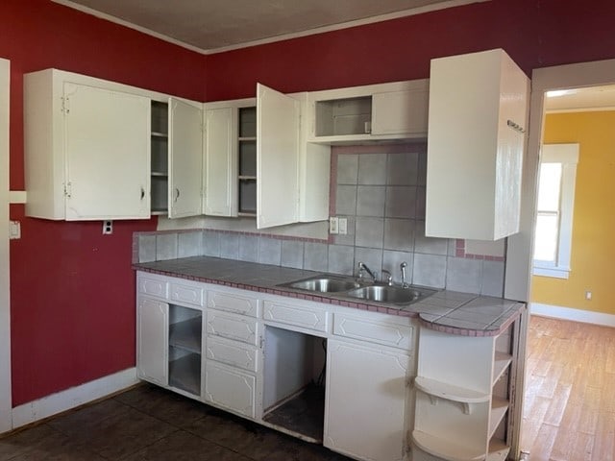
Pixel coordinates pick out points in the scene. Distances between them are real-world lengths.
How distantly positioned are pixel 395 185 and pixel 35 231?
2.18 m

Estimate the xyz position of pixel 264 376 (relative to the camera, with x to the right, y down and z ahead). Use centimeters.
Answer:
(-25, 86, 274)

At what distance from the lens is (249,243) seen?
11.7 feet

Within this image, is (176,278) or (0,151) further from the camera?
(176,278)

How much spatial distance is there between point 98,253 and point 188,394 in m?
1.12

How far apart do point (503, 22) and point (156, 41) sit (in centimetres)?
234

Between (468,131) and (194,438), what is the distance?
2252 millimetres

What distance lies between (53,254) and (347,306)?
1.84 m

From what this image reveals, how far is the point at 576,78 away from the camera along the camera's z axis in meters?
2.33

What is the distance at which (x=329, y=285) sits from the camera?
301 centimetres

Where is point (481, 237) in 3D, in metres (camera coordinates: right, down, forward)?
(0.80, 0.03, 2.11)

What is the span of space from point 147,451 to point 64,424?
2.13 ft

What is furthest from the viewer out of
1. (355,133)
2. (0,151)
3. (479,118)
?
(355,133)

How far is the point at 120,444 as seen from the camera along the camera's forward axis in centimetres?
261

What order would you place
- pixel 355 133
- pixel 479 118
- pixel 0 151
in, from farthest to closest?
pixel 355 133 > pixel 0 151 > pixel 479 118

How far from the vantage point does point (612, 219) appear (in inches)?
209

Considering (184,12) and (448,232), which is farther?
(184,12)

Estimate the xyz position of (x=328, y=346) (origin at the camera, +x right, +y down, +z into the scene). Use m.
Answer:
(0.11, 0.62, 2.46)

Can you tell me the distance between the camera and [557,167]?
18.9ft

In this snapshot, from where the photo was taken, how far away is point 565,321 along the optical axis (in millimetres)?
5605

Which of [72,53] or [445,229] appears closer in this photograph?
[445,229]

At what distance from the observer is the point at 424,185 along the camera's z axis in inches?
109

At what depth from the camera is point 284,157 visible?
2840mm
